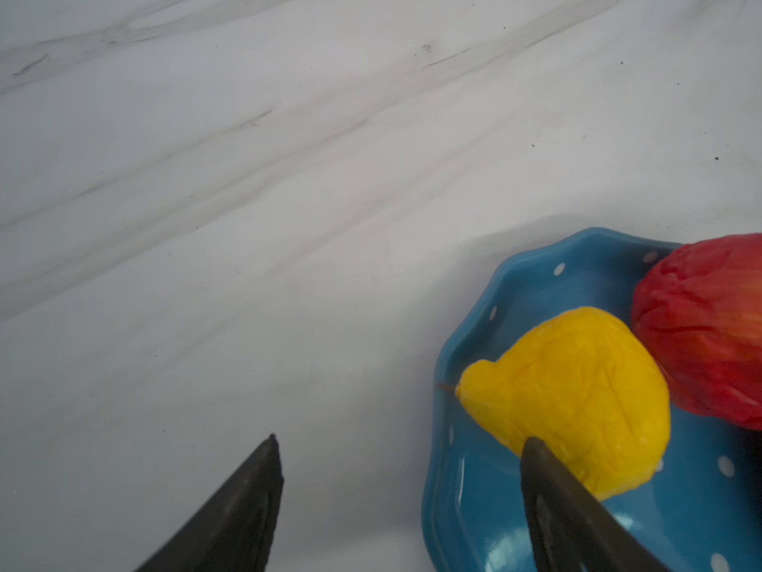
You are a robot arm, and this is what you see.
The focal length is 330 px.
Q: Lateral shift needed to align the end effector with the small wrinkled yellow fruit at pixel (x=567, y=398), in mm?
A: 47 mm to the right
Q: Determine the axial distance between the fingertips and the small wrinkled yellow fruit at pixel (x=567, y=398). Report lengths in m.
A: 0.006 m
